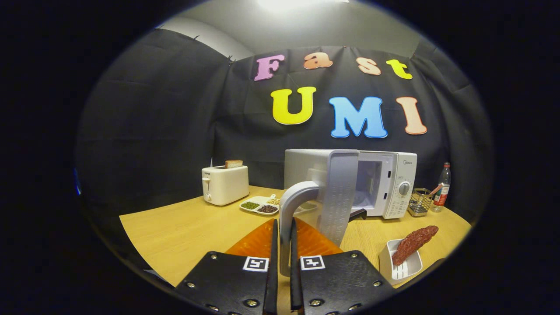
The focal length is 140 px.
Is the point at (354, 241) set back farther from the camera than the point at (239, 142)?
no
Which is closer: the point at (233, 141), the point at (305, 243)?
the point at (305, 243)
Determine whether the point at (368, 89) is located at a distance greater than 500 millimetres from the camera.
yes
